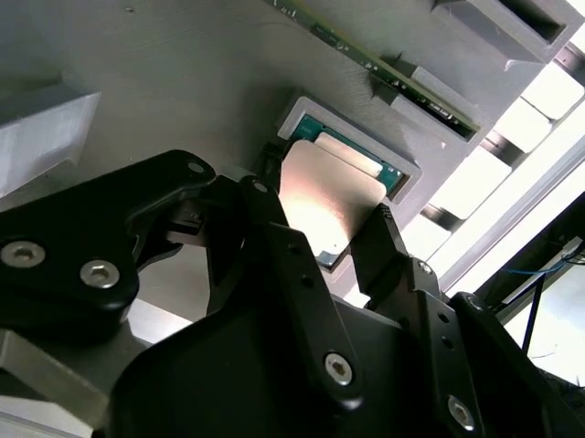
the surface at (190, 234) observed depth: 107 mm
the surface at (69, 23) z distance from camera: 129 mm
the grey plastic tray located at (183, 82) depth: 139 mm
camera depth of the cpu located at (321, 196): 145 mm
the surface at (39, 42) z distance from camera: 132 mm
the surface at (544, 334) range from camera: 1183 mm
the surface at (456, 173) camera range: 162 mm
camera depth of the surface at (115, 65): 136 mm
